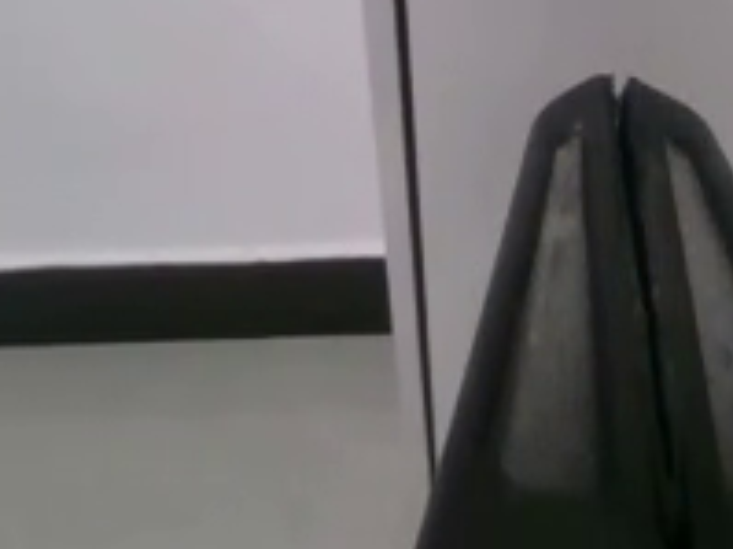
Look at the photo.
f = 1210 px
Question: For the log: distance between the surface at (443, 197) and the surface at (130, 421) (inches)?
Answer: approx. 19.7 in

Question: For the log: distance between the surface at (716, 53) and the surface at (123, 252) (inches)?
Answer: approx. 21.9 in

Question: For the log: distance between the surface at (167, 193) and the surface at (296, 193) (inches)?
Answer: approx. 3.4 in

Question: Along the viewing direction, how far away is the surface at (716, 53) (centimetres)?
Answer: approx. 38.0 cm

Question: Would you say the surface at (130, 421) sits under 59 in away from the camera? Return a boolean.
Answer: true

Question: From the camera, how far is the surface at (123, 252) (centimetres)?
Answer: approx. 85.7 cm

